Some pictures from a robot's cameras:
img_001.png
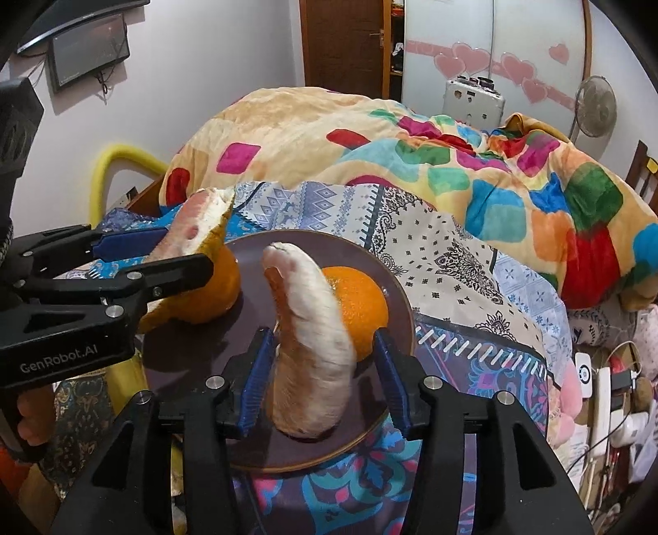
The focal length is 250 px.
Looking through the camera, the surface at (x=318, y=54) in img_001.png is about 178 cm away.
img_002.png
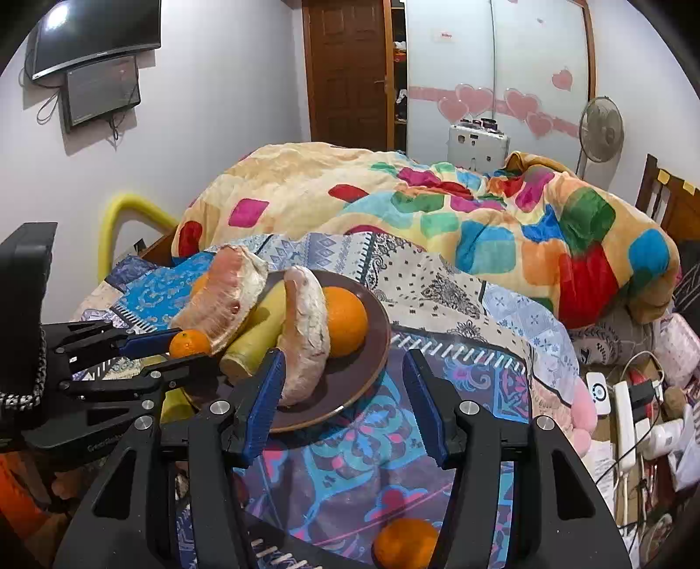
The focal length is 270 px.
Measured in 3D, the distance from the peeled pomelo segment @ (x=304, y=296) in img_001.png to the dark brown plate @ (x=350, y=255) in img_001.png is 11 cm.
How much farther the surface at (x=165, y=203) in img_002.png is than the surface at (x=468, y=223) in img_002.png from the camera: 72 cm.
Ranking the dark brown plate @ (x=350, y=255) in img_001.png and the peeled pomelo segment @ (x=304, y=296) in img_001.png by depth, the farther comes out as the dark brown plate.
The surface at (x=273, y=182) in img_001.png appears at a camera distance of 39 cm.
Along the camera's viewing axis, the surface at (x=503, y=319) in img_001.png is 16 cm out.
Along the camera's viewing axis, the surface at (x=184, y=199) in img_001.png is 56 cm out.
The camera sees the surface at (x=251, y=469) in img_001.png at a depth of 10 cm.
